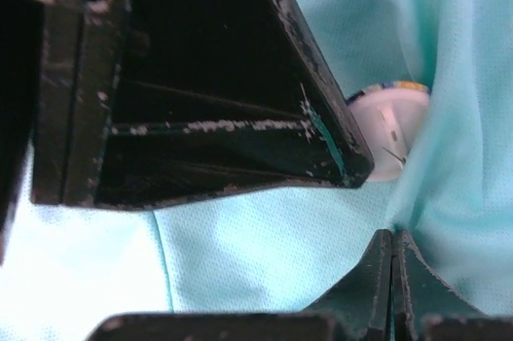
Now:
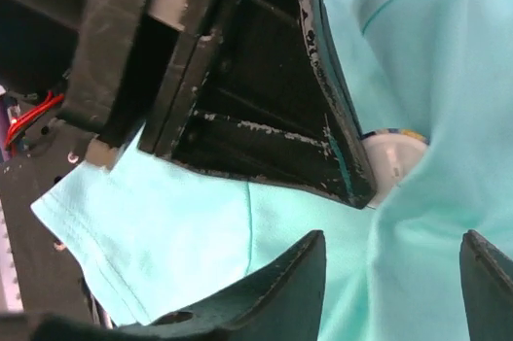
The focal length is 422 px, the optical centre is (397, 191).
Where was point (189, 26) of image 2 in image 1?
moved
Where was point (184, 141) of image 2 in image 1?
moved
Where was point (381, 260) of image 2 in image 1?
hidden
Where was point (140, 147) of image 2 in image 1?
moved
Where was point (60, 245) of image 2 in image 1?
out of view
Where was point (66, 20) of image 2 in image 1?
out of view
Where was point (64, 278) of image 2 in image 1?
out of view
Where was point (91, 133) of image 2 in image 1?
moved
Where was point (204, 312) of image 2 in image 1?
on the gripper
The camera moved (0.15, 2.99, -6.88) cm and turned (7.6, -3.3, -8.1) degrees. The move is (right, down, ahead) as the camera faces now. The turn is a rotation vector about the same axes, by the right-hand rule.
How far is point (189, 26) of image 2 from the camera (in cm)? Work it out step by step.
Match in image 1: it moved, so can't triangulate
Estimated depth: about 10.2 cm
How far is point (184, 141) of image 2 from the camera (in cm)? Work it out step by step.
Match in image 1: it moved, so can't triangulate
Estimated depth: about 13.6 cm
